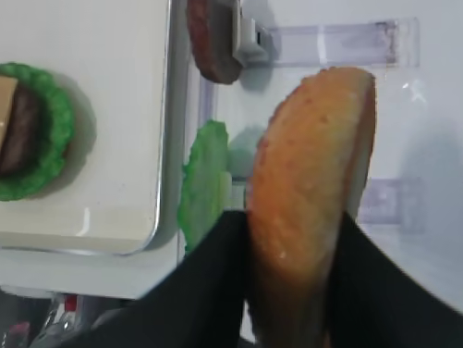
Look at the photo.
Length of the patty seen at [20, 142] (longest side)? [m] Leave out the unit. 0.069
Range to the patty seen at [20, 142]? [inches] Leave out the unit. 14.2
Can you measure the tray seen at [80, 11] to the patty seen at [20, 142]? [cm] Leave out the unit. 13.5
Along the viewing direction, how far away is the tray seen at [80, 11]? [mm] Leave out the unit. 416
